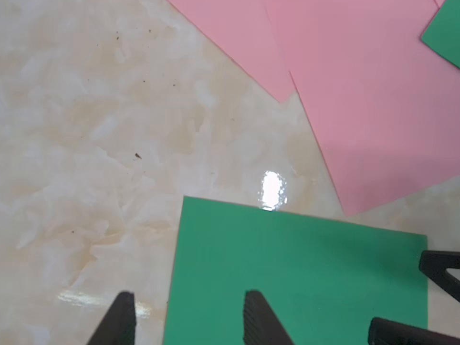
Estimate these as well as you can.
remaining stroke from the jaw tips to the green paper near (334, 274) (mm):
104
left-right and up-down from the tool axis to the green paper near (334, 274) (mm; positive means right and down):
(106, 109)
